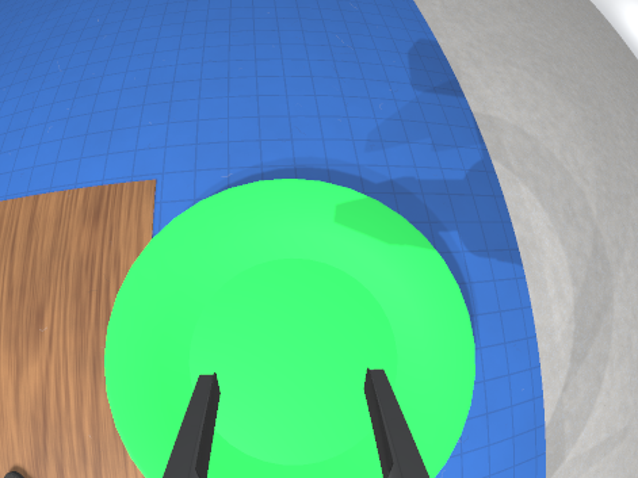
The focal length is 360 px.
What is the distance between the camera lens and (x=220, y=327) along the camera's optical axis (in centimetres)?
22.6

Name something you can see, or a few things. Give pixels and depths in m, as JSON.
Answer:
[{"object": "plate", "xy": [289, 354], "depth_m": 0.227}]

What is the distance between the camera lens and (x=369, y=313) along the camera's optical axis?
247 millimetres

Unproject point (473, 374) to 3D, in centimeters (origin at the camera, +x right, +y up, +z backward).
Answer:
(11.0, -9.2, -22.2)

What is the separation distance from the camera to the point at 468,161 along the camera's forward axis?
1.061 feet

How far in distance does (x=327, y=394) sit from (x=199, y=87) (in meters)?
0.288

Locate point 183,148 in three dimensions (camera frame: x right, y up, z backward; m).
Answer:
(-0.112, 0.078, -0.278)

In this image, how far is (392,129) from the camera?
32.0cm

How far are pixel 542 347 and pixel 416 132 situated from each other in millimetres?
1171

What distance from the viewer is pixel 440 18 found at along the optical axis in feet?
5.714

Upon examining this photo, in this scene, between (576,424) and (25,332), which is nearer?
(25,332)

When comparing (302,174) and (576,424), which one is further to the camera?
(576,424)

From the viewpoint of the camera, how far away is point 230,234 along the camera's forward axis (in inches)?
9.51

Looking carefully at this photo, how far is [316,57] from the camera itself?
0.343 meters

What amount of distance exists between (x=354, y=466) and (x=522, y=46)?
2.526m

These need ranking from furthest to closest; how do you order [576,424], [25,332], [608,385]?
[608,385] → [576,424] → [25,332]

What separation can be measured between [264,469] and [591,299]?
1594mm

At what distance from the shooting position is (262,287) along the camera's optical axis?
0.790 ft
